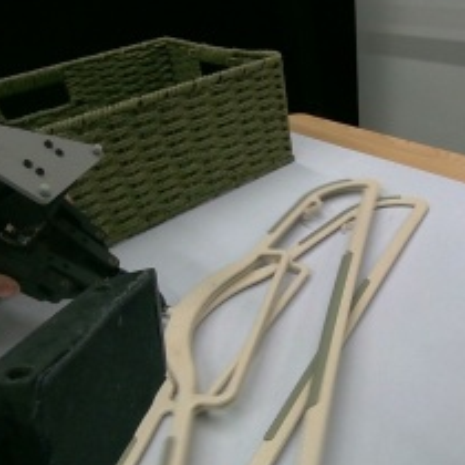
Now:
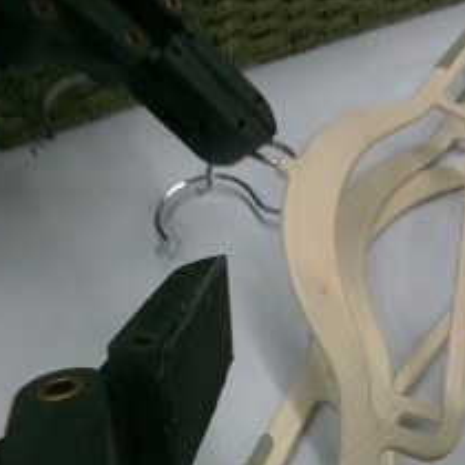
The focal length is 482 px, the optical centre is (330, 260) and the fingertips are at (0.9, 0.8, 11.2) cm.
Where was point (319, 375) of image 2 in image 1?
[165, 399]
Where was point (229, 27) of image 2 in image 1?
[101, 219]
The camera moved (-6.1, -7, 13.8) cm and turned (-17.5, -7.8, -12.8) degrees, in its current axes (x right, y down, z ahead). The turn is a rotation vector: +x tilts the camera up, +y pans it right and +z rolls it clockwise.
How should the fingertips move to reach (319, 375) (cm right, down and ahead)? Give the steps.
Same point in image 1: (165, 399)
Lens distortion: small
With the camera's turn undone = (165, 399) rotated by (17.5, 7.8, 12.8) degrees = (230, 217)
Parallax in y = 217 - 375 = -158 px
Pixels from centre = 217 - 260 = -43 px
Depth = (focal length × move down - pixels from centre × move ahead) / parallax = (482 × (-7) - (-43) × 13.8) / (-158) = (-3374 - (-593.4)) / (-158) = -2780.6 / (-158) = 17.6 cm
Right of the camera = (x - centre x) × depth / focal length = (319 - 330) × 17.6 / 482 = -0.4 cm
Down from the camera = (y - centre y) × depth / focal length = (375 - 260) × 17.6 / 482 = 4.2 cm
From the fingertips = (right, down, depth) - fingertips = (-0.4, 4.2, 17.6) - (0.9, 0.8, 11.2) = (-1.3, 3.4, 6.4) cm
Would closing now pinch that exact spot? no
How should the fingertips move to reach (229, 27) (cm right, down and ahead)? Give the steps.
Same point in image 1: (101, 219)
Lens distortion: small
With the camera's turn undone = (101, 219) rotated by (17.5, 7.8, 12.8) degrees = (192, 23)
Parallax in x = 192 - 229 = -37 px
Pixels from centre = 192 - 330 = -138 px
Depth = (focal length × move right - pixels from centre × move ahead) / parallax = (482 × (-6.1) - (-138) × 13.8) / (-37) = (-2940.2 - (-1904.4)) / (-37) = -1035.8 / (-37) = 28.0 cm
Right of the camera = (x - centre x) × depth / focal length = (229 - 330) × 28.0 / 482 = -5.9 cm
Down from the camera = (y - centre y) × depth / focal length = (27 - 260) × 28.0 / 482 = -13.5 cm
From the fingertips = (right, down, depth) - fingertips = (-5.9, -13.5, 28.0) - (0.9, 0.8, 11.2) = (-6.8, -14.3, 16.8) cm
Would closing now pinch that exact spot? no
